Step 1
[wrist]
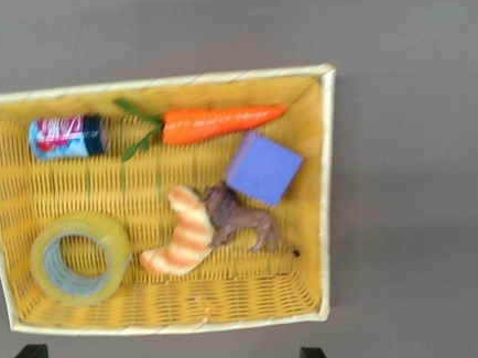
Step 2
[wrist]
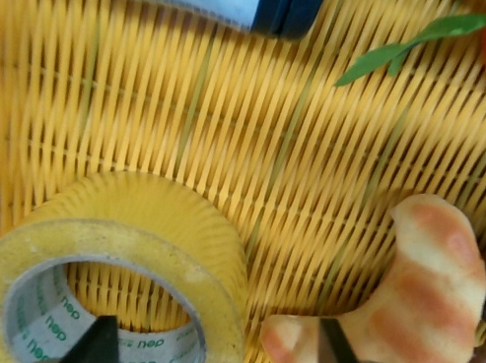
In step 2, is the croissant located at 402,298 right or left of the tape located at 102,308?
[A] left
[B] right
B
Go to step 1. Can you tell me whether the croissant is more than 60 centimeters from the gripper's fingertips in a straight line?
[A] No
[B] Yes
A
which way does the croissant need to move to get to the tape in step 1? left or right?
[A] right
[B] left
B
